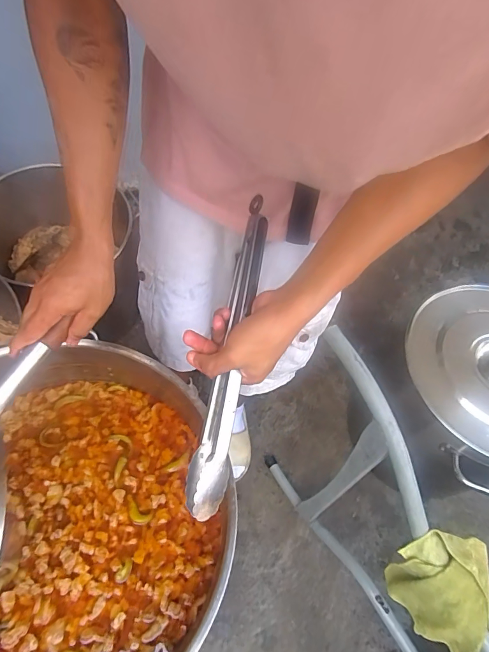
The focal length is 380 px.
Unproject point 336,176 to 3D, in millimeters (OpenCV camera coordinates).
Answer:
(73, -118, 328)

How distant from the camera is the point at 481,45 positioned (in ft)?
0.651

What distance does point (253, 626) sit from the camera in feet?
3.026

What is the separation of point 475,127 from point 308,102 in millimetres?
99

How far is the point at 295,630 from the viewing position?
918 mm

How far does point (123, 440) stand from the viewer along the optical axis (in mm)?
635

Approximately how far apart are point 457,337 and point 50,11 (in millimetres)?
900

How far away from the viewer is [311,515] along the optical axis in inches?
36.24

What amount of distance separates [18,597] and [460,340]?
96.7cm

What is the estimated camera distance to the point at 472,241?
165.7 centimetres

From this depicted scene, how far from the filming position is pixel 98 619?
1.586 ft

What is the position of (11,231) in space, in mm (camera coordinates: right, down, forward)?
(-663, -262, 1102)

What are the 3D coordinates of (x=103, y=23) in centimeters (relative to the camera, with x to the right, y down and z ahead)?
(-13.2, -27.8, 38.4)

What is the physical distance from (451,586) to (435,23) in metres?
0.676

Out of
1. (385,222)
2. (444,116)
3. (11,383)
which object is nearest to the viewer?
(444,116)

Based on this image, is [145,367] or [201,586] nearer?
[201,586]

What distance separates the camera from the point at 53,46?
0.376 meters

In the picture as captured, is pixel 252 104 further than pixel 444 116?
Yes

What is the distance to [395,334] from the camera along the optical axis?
4.656 feet

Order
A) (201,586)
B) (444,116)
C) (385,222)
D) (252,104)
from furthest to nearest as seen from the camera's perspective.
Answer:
(201,586), (385,222), (252,104), (444,116)

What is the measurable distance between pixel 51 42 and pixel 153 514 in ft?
1.940

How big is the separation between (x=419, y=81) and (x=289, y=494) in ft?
3.354

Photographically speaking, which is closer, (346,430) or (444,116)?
(444,116)
